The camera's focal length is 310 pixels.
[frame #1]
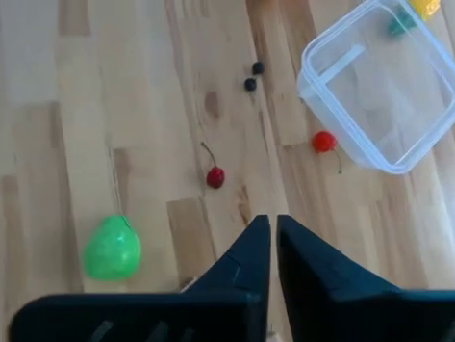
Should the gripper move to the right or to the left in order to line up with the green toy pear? left
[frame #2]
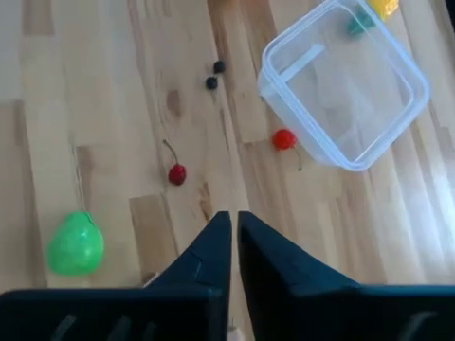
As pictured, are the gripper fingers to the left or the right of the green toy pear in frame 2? right
